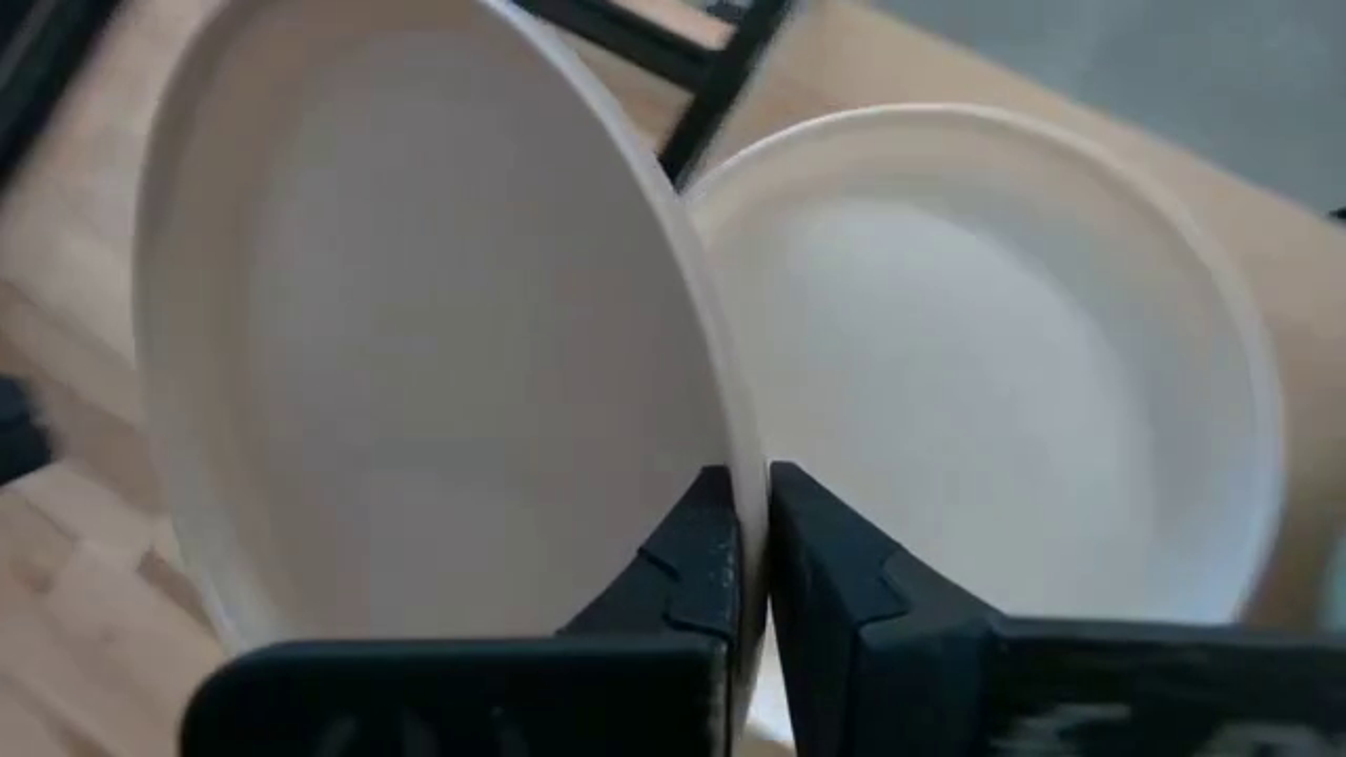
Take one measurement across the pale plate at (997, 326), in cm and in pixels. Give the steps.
True size ≈ 18.9 cm
Edge pixels: (726, 167), (1273, 529)
Apparent size = √((1273 − 726)² + (529 − 167)²) = 656 px
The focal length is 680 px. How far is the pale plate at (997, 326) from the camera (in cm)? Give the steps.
Distance from the camera = focal length × true size ÷ apparent size = 680 × 18.9 ÷ 656 = 19.6 cm
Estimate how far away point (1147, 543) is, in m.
0.196
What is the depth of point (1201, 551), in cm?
19.2
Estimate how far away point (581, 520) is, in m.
0.134
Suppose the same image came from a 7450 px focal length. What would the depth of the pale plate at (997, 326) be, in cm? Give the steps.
Distance from the camera = focal length × true size ÷ apparent size = 7450 × 18.9 ÷ 656 = 214.6 cm
